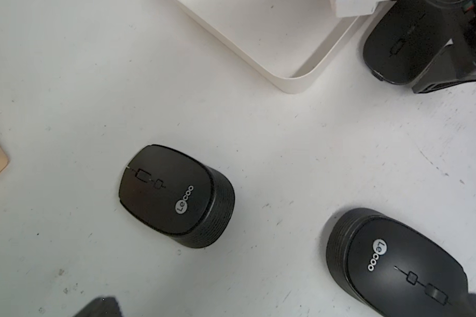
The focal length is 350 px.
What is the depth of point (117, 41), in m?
0.358
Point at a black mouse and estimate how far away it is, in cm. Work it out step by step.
Position in the image: (388, 264)
Edge pixels: (373, 308), (421, 234)
Size in pixels = √((421 − 373)² + (308 − 234)²) = 88 px
Physical size ≈ 5.7 cm
Distance = focal length × physical size / size in pixels = 350 × 5.7 / 88 = 22.7 cm
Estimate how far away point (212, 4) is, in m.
0.360
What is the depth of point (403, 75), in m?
0.299
